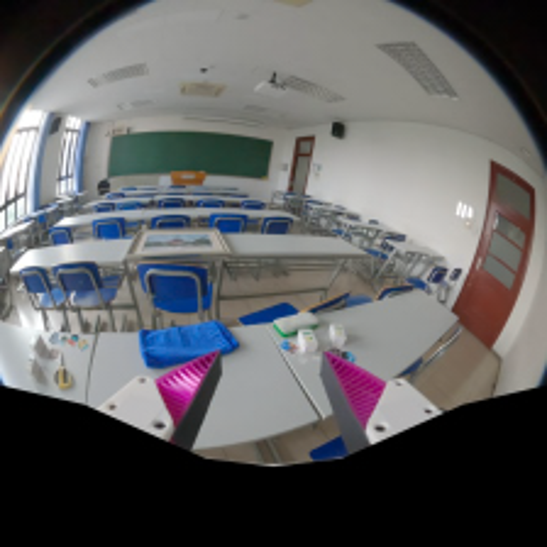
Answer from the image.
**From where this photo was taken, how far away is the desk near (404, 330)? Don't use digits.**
three feet

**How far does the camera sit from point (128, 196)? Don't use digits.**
ten feet

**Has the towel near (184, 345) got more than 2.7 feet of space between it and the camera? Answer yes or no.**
no

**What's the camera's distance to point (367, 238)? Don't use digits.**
twelve feet

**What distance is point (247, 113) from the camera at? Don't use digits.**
sixteen feet

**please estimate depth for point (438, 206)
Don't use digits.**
nine feet

